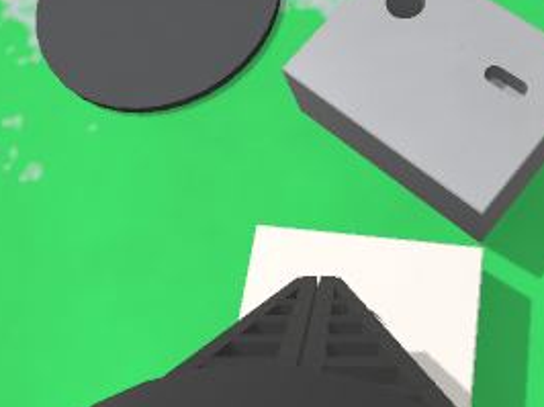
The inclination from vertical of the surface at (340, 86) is 90°.
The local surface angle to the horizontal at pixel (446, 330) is 0°.
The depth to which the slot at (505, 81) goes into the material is 0.8 cm.
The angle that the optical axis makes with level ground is 67°.
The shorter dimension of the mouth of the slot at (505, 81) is 0.6 cm.
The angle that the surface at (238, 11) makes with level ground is 0°.
